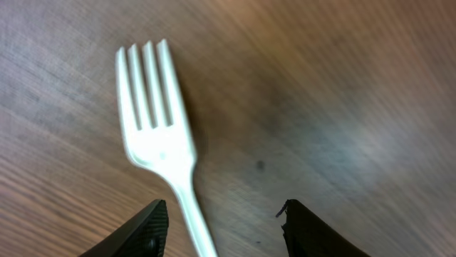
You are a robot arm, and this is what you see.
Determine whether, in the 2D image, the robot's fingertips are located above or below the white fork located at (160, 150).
Below
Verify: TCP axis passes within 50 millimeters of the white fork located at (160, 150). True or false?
True
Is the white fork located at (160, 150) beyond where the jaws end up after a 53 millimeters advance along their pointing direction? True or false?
False
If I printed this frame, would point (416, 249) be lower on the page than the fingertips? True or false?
True
